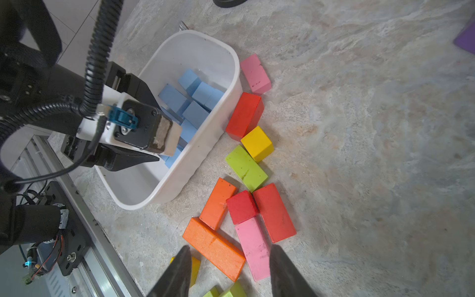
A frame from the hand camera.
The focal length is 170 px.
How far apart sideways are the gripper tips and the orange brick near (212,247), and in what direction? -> Looks like 0.9 in to the left.
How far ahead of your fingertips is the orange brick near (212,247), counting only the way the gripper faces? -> 3.2 in.
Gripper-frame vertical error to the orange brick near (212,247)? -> Move the gripper 4.2 in down.
